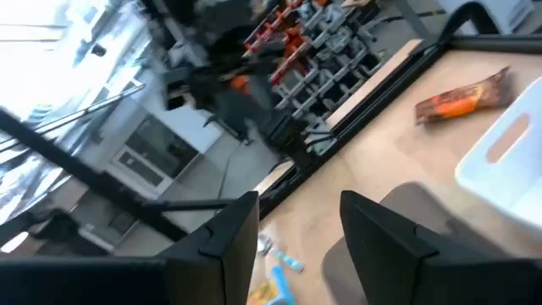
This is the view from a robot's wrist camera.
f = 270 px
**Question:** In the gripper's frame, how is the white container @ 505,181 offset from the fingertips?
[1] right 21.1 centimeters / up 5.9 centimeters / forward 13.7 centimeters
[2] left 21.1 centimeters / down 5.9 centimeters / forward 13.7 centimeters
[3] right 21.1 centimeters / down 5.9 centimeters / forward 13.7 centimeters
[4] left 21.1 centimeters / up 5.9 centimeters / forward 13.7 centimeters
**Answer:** 3

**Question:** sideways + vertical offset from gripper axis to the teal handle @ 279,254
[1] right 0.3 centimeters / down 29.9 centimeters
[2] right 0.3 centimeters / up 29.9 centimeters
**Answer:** 1

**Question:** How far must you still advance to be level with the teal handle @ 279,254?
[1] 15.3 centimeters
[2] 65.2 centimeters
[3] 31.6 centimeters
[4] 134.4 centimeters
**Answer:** 3

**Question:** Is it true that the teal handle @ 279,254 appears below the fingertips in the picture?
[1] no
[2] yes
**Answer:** 2

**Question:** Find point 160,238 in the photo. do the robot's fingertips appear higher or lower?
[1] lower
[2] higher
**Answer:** 2

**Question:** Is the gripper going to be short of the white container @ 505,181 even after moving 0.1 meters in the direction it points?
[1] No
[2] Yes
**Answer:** 2

